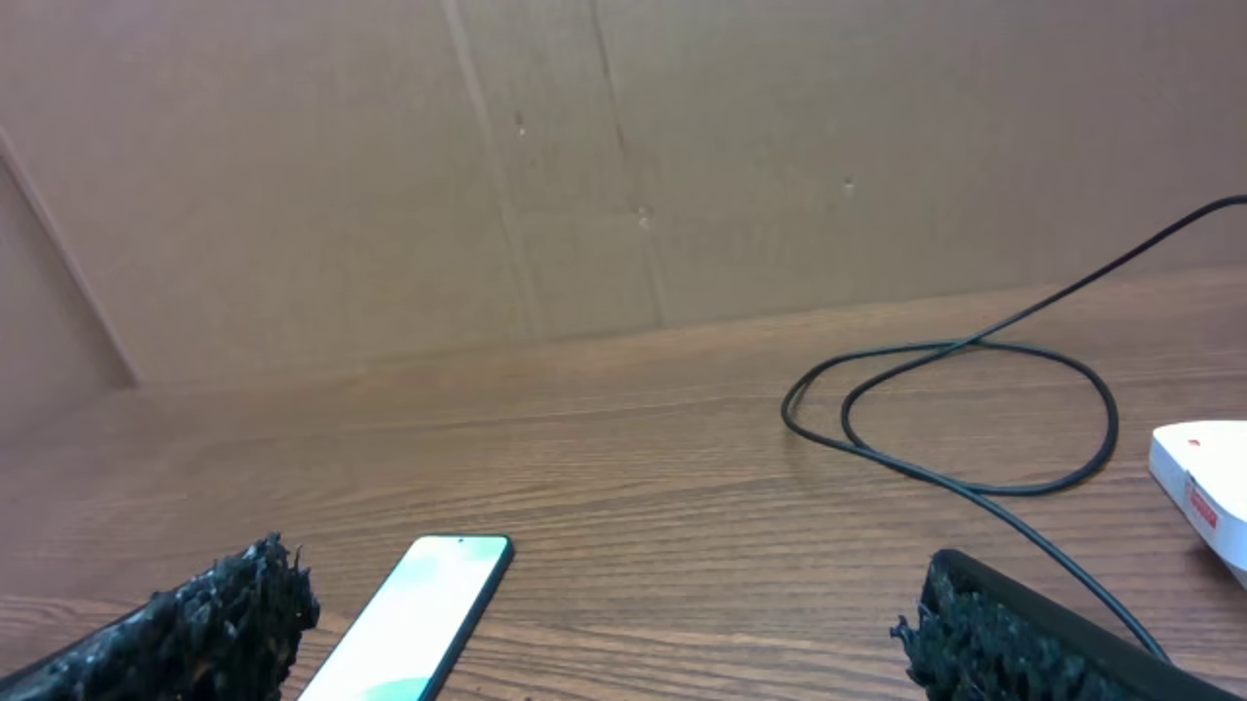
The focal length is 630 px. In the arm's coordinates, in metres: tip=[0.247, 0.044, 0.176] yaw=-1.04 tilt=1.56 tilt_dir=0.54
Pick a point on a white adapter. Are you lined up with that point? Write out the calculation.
White adapter: pixel (1201, 446)
Where the gripper would land if lowered vertically: below the image
Gap right in the image ≈ 0.248 m
Gap up in the image ≈ 0.184 m
Image right, in the arm's axes = (cos(yaw), sin(yaw)) = (cos(-1.04), sin(-1.04)) = (0.506, -0.862)
Image up, in the arm's axes = (-sin(yaw), cos(yaw)) = (0.862, 0.506)
Move = gap right × image right + gap up × image up = 0.248 × (0.506, -0.862) + 0.184 × (0.862, 0.506) = (0.284, -0.121) m
Goal = tip + move = (0.247, 0.044) + (0.284, -0.121) = (0.531, -0.077) m
Distance to move = √(0.284² + (-0.121)²) = 0.309 m
Lined up (within 0.02 m)? 0.309 ≥ 0.02, so no
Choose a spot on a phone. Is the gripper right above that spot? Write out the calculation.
Phone: pixel (392, 659)
Where the gripper would land if lowered vertically: below the image
Gap right in the image ≈ -0.169 m
Gap up in the image ≈ 0.160 m
Image right, in the arm's axes = (cos(yaw), sin(yaw)) = (cos(-1.04), sin(-1.04)) = (0.506, -0.862)
Image up, in the arm's axes = (-sin(yaw), cos(yaw)) = (0.862, 0.506)
Move = gap right × image right + gap up × image up = -0.169 × (0.506, -0.862) + 0.160 × (0.862, 0.506) = (0.052, 0.227) m
Goal = tip + move = (0.247, 0.044) + (0.052, 0.227) = (0.299, 0.271) m
Distance to move = √(0.052² + 0.227²) = 0.233 m
Lined up (within 0.02 m)? 0.233 ≥ 0.02, so no
